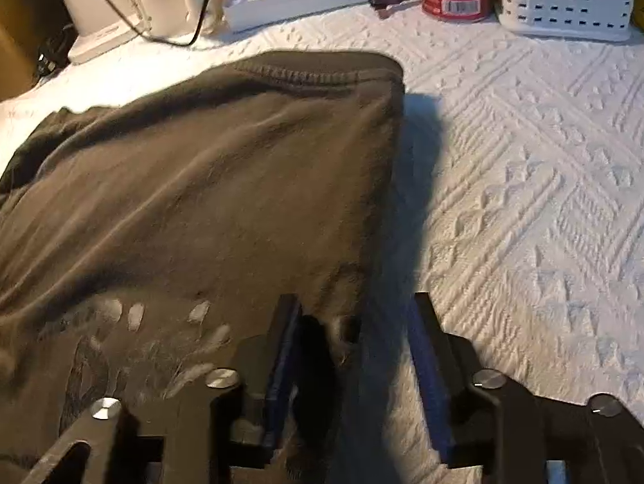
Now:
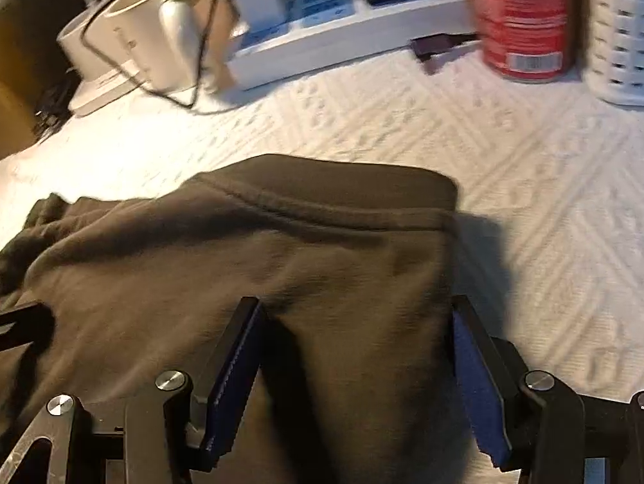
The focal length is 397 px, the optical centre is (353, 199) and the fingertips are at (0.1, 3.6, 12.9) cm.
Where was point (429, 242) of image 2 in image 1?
[383, 87]
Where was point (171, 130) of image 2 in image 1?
[171, 62]
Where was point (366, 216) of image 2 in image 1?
[339, 76]
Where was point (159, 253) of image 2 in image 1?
[182, 117]
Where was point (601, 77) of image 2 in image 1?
[511, 15]
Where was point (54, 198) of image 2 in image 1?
[64, 110]
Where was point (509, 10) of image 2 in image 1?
out of view
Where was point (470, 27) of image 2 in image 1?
out of view
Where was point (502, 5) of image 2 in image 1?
out of view
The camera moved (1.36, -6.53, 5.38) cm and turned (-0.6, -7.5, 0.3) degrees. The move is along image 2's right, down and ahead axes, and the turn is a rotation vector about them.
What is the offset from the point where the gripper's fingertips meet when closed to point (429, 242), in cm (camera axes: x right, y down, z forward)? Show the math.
Match in image 1: (383, 87)
Lens distortion: small
Without the rotation = (383, 87) rotated by (0.6, 7.5, -0.3) degrees = (436, 80)
Disparity in y = 80 - 242 = -162 px
Pixels from centre = 80 - 199 = -119 px
Depth = (focal length · move down - pixels from centre · move ahead) / disparity = (397 · (-6.53) - (-119) · 5.38) / (-162) = (-2592.41 - (-640.22)) / (-162) = -1952.19 / (-162) = 12.1 cm
Right of the camera = (x - centre x) · depth / focal length = (429 - 353) · 12.1 / 397 = 2.3 cm
Down from the camera = (y - centre y) · depth / focal length = (242 - 199) · 12.1 / 397 = 1.3 cm
Offset = (right, down, depth) - fingertips = (2.3, 1.3, 12.1) - (0.1, 3.6, 12.9) = (2.2, -2.3, -0.8) cm
Between the fingers? no
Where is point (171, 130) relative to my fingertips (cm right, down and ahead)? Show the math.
Match in image 1: (171, 62)
Lens distortion: too large to triangulate
Depth by eye ≈ 24.0 cm
Right of the camera ≈ -12.0 cm
Down from the camera ≈ -4.5 cm
Offset = (right, down, depth) - fingertips = (-12.0, -4.5, 24.0) - (0.1, 3.6, 12.9) = (-12.1, -8.1, 11.1) cm
Between the fingers? no
